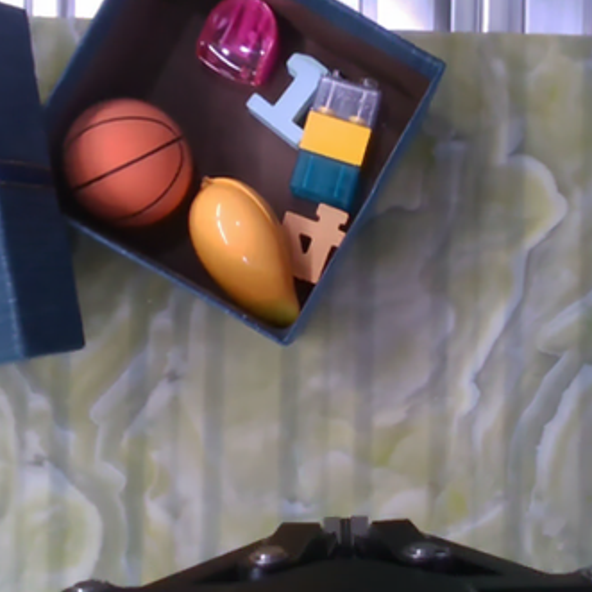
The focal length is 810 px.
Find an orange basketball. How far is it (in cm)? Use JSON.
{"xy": [127, 147], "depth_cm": 37.0}
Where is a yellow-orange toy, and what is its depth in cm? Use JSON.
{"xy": [235, 226], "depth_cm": 39.3}
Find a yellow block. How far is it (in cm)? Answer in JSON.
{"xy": [333, 138], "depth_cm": 40.1}
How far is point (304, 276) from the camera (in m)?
0.415
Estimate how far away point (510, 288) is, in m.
0.434
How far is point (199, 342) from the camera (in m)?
0.430
